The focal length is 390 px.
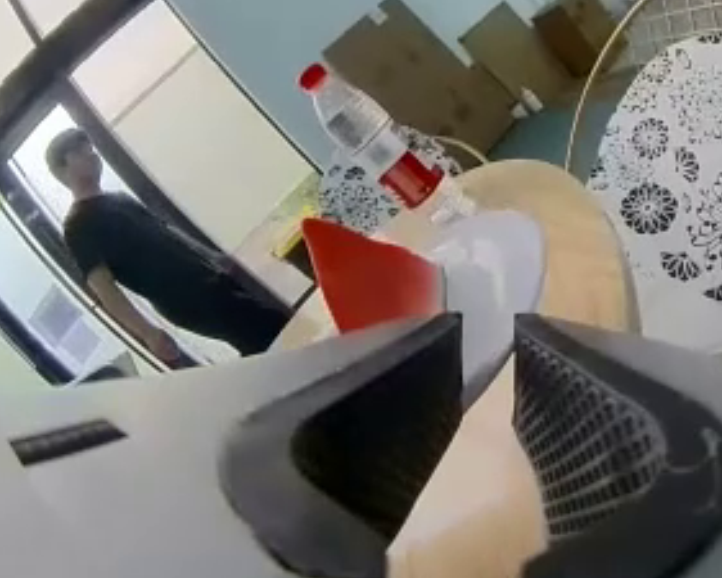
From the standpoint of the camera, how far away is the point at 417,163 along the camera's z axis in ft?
1.24

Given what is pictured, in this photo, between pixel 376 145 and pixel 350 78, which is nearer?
pixel 376 145

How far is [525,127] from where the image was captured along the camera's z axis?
2.35 meters

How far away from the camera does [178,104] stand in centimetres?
243.8

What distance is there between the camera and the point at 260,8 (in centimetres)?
206.6

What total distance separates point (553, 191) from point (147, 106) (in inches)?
113.35

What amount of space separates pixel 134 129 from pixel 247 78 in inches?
34.73

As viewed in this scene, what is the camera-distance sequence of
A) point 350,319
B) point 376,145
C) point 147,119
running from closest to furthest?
point 350,319 < point 376,145 < point 147,119

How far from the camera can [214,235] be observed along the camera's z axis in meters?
2.74

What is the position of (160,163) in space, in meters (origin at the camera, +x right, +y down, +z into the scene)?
(-1.370, -0.730, 2.542)

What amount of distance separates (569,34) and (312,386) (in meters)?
3.04

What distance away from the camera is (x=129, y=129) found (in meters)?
2.44

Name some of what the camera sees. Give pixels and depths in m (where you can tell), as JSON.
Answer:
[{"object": "watermelon", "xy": [371, 271], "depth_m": 0.153}, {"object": "plate", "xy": [502, 253]}]

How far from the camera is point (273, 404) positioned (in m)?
0.08

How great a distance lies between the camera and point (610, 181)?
50.1cm

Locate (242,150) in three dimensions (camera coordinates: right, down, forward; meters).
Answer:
(-0.832, -0.874, 2.593)

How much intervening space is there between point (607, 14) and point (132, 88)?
11.500 ft

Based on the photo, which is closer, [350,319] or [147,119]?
[350,319]
